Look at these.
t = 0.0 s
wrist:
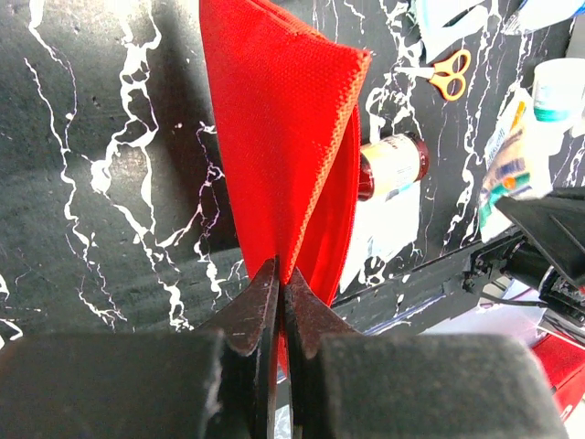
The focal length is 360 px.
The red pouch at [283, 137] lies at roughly 10.7 centimeters from the camera.
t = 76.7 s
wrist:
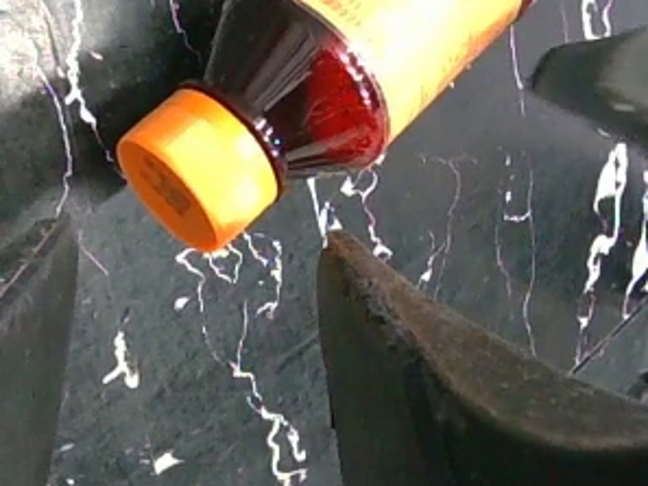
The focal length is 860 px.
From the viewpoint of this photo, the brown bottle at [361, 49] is 15.6 centimeters away.
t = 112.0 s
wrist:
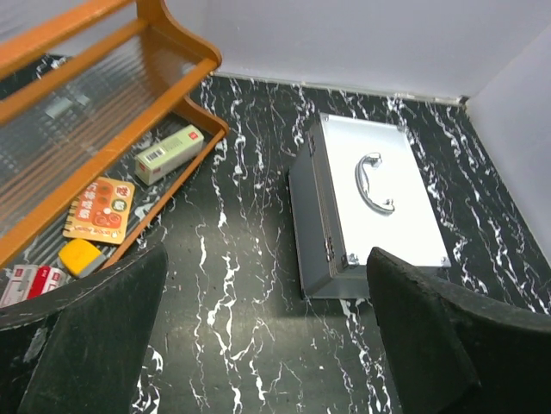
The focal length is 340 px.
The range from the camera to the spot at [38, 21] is 53.2 centimeters.
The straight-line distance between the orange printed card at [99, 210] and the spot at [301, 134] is 42.1 centimeters.
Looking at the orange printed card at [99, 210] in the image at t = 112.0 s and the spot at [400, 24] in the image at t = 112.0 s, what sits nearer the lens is the orange printed card at [99, 210] in the image at t = 112.0 s.
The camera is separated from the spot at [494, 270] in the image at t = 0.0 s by 52.3 centimeters.
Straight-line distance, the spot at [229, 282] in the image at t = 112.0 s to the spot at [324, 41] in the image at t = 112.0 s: 56.5 centimeters.
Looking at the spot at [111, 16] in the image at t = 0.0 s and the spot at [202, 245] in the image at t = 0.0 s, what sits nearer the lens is the spot at [111, 16] in the image at t = 0.0 s.
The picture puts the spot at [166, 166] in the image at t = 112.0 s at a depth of 54.4 centimeters.
